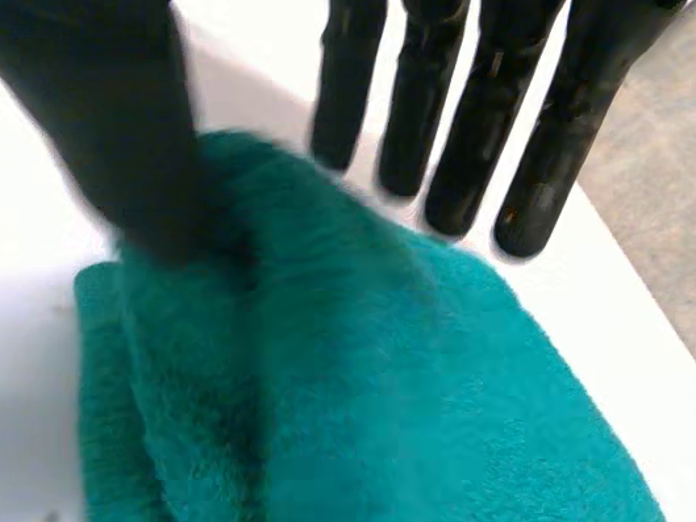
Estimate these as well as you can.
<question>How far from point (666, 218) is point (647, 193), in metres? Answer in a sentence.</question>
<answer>As the crow flies, point (647, 193) to point (666, 218) is 0.047m.</answer>
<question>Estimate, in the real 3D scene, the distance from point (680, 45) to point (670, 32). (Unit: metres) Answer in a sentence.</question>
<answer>Between point (680, 45) and point (670, 32), the distance is 0.032m.</answer>
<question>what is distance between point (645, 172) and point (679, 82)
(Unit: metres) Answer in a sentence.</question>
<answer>Point (679, 82) lies at a distance from point (645, 172) of about 0.135m.</answer>
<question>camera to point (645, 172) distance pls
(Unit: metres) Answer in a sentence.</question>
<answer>Along the camera's viewing axis, point (645, 172) is 0.721m out.</answer>
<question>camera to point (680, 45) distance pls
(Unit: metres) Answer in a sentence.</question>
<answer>The camera sees point (680, 45) at a depth of 0.729m.</answer>
